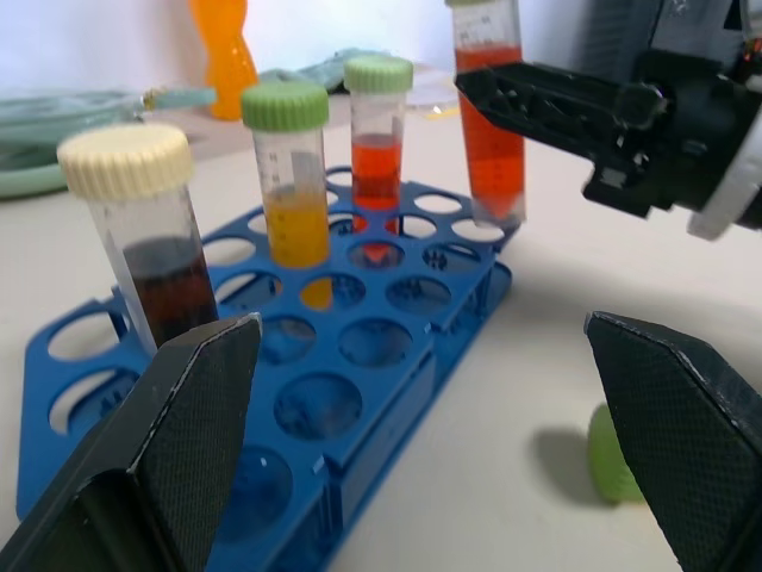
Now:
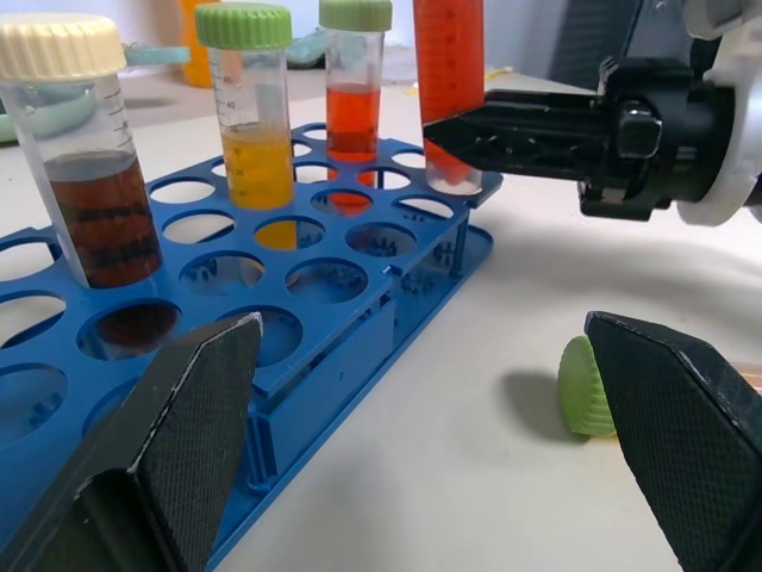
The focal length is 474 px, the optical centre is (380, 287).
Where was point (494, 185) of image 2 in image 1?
[515, 228]
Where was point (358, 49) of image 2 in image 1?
[383, 106]
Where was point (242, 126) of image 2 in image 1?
[284, 195]
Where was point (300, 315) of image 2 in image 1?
[355, 380]
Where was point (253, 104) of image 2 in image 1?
[290, 172]
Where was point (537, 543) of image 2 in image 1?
out of view
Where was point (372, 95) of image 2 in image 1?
[395, 149]
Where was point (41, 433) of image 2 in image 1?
hidden
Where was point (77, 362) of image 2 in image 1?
hidden
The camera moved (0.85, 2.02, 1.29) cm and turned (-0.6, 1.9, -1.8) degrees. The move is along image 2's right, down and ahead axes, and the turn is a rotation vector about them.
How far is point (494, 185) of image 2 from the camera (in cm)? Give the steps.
Match in image 1: (515, 228)
Lens distortion: small
With the camera's turn undone = (515, 228) rotated by (0.6, -1.9, 1.8) degrees = (500, 227)
Parallax in y = 227 - 185 = 42 px
Pixels from centre = 227 - 287 = -60 px
Depth = (focal length · move down - pixels from centre · move ahead) / parallax = (474 · 2.02 - (-60) · 1.29) / 42 = (957.48 - (-77.4)) / 42 = 1034.88 / 42 = 24.6 cm
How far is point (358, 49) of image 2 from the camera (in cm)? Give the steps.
Match in image 1: (383, 106)
Lens distortion: small
With the camera's turn undone = (383, 106) rotated by (0.6, -1.9, 1.8) degrees = (373, 100)
Parallax in y = 100 - 49 = 51 px
Pixels from centre = 100 - 287 = -187 px
Depth = (focal length · move down - pixels from centre · move ahead) / parallax = (474 · 2.02 - (-187) · 1.29) / 51 = (957.48 - (-241.23)) / 51 = 1198.71 / 51 = 23.5 cm
